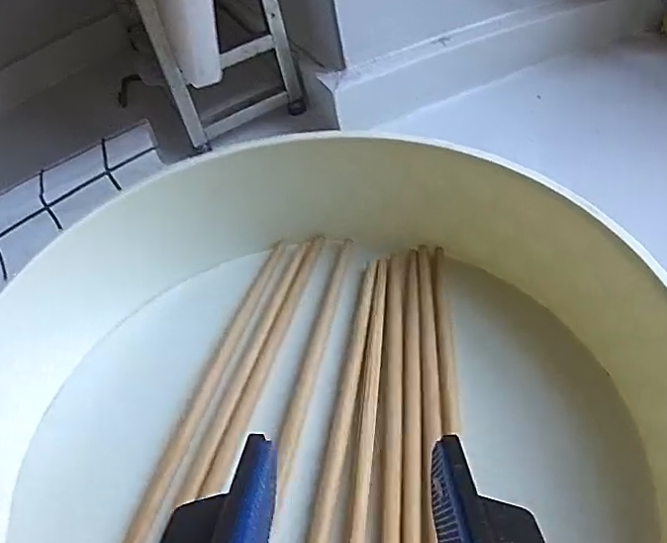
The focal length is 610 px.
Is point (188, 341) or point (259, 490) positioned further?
point (188, 341)

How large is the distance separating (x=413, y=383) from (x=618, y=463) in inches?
3.37

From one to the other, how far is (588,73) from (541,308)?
0.235 metres

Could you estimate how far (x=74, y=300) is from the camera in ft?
0.848

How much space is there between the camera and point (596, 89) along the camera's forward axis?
38.3 centimetres

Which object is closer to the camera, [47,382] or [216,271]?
[47,382]

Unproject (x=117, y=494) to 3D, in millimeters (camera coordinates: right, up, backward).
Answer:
(-89, -89, -225)

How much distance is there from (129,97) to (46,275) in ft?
0.884

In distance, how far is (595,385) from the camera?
0.730ft

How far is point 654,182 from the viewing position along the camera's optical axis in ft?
1.052

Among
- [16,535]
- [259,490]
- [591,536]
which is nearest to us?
[259,490]

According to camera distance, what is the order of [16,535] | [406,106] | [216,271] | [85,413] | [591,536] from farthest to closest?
[406,106] → [216,271] → [85,413] → [16,535] → [591,536]

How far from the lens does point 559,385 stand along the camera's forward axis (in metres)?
0.226

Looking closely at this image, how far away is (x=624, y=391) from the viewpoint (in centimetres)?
21.5

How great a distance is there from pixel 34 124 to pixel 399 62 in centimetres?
32.2

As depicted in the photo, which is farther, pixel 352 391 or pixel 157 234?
pixel 157 234

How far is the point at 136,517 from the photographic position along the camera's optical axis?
217mm

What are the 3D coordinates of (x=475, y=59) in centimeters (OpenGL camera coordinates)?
(9.3, 14.2, -38.0)

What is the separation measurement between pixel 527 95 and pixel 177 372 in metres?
0.287

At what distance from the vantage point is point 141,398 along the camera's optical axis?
0.253 m

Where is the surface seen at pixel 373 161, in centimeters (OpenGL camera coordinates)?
(1.7, 4.7, -25.6)

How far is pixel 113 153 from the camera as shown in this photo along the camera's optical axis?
36.4 cm

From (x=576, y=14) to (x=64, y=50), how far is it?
43.6 cm
